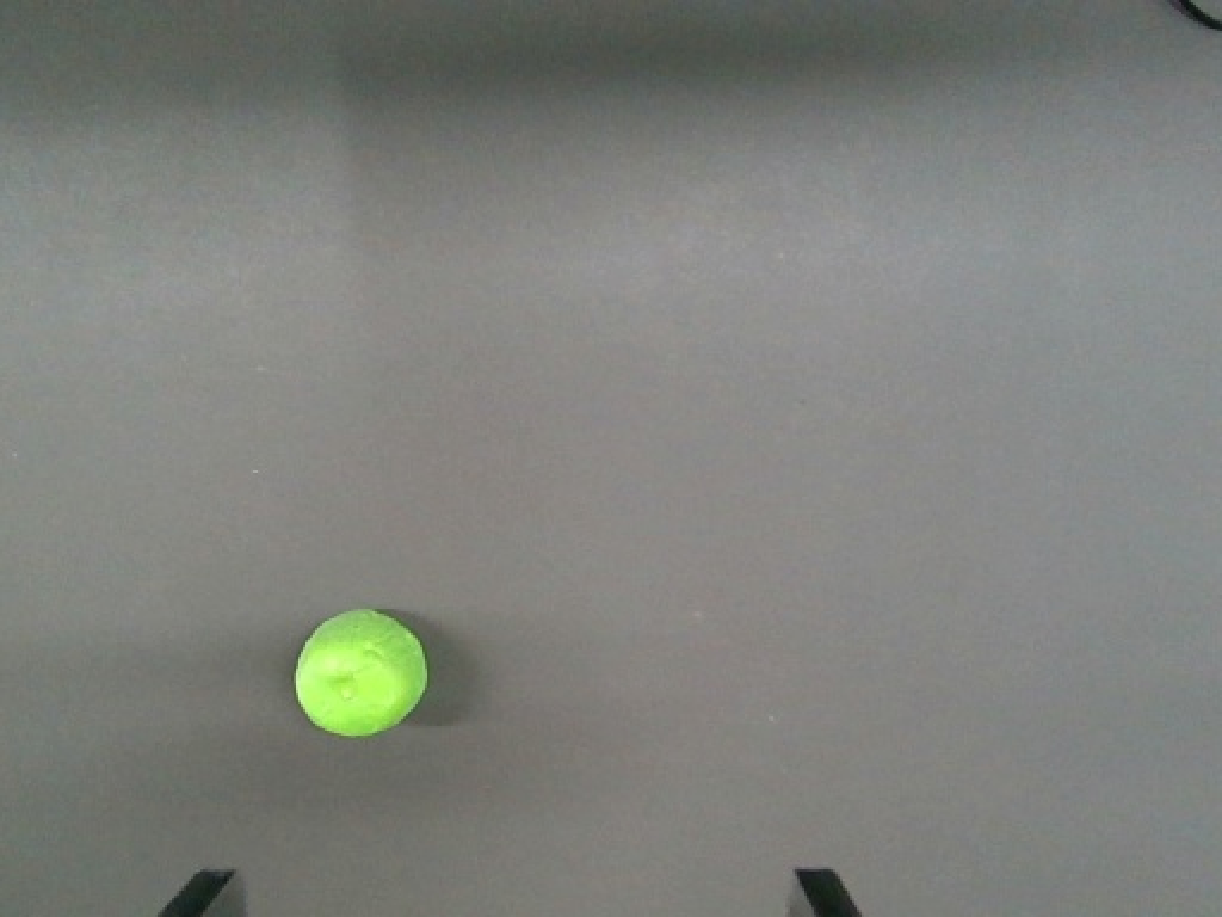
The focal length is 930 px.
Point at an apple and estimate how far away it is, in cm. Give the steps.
Position in the image: (361, 672)
Endpoints: (294, 673), (428, 673)
Size in the image = 428 - 294 = 134 px
Actual size ≈ 8.0 cm
Depth = focal length · actual size / size in the image = 930 · 8.0 / 134 = 55.5 cm
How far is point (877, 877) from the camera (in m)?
0.63
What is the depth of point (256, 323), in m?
0.56
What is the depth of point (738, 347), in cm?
55.4
